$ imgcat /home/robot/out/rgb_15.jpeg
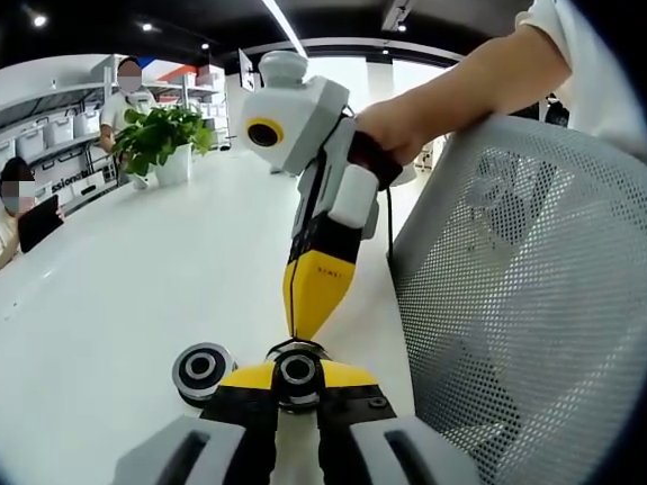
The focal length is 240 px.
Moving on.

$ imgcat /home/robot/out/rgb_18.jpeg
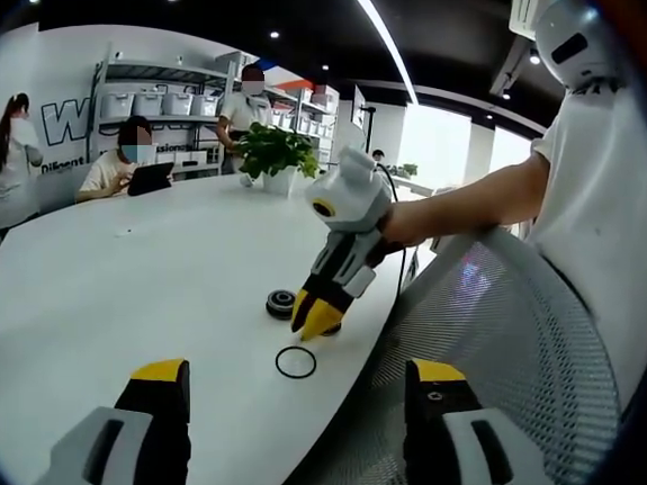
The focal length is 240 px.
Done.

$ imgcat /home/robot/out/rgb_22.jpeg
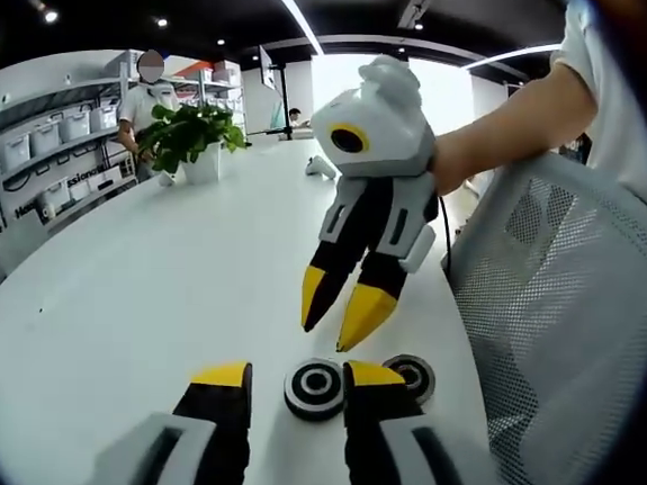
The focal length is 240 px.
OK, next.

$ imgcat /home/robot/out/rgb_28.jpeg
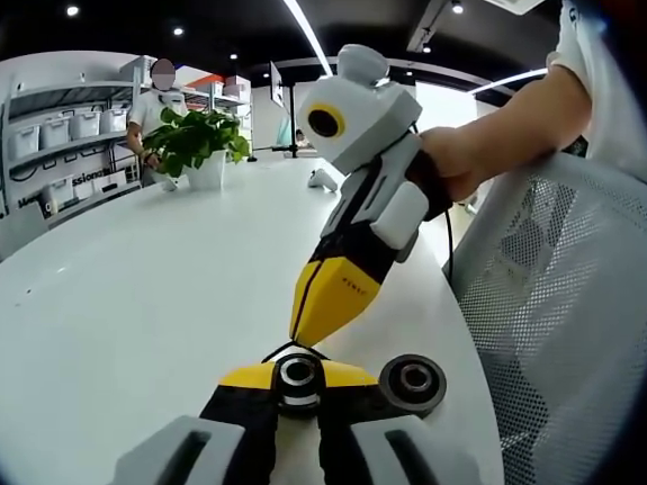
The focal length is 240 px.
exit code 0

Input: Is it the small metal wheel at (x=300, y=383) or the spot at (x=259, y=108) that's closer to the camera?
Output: The small metal wheel at (x=300, y=383)
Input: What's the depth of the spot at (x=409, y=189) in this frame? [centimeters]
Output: 11.1 cm
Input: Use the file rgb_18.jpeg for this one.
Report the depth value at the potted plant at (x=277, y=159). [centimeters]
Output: 88.9 cm
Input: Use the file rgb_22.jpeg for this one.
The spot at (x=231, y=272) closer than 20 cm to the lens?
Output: No
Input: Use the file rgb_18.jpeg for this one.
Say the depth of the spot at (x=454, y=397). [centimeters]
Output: 6.6 cm
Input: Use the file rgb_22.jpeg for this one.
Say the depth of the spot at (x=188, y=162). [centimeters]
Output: 64.9 cm
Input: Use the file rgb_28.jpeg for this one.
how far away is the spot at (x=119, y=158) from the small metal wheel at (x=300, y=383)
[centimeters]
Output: 307.9 cm
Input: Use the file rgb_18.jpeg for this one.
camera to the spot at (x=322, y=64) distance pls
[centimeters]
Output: 390.5 cm
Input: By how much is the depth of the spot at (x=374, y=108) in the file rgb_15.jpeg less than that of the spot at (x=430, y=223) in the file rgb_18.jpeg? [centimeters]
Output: 9.3 cm
